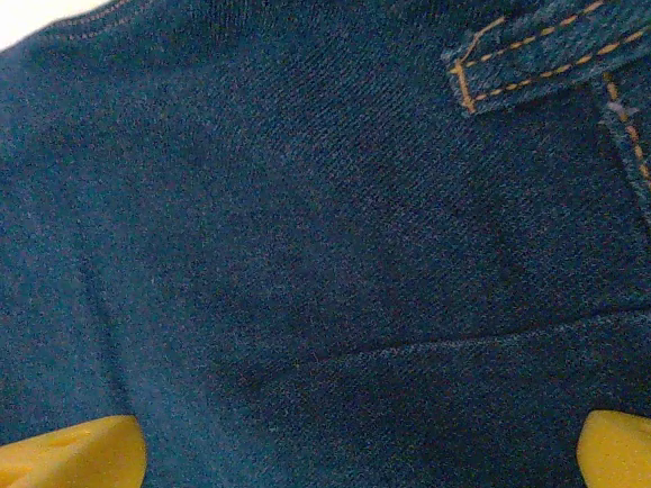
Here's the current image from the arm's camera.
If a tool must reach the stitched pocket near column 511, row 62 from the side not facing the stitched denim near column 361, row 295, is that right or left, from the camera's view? Right
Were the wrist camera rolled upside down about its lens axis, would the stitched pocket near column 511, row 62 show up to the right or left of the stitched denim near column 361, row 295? Left
